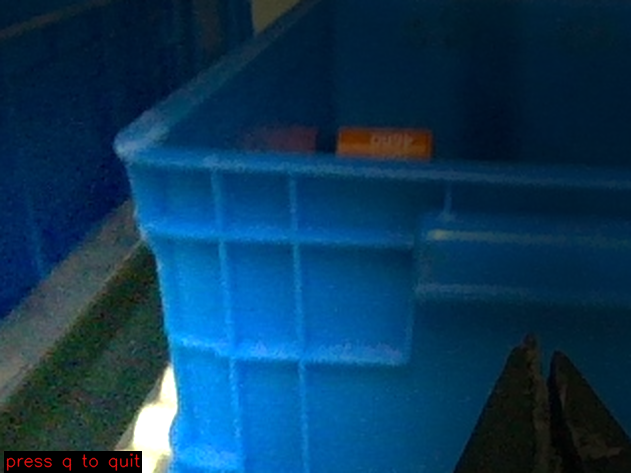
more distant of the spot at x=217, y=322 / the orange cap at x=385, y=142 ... orange cap at x=385, y=142
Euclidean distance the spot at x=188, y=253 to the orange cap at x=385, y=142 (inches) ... 13.4
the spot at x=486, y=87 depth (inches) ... 25.3
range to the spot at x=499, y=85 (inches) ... 25.2
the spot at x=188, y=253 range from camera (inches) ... 11.6
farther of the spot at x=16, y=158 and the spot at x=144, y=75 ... spot at x=144, y=75
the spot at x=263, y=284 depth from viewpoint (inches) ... 11.5
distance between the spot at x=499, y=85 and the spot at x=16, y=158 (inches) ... 14.4
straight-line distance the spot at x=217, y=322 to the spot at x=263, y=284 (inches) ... 1.0
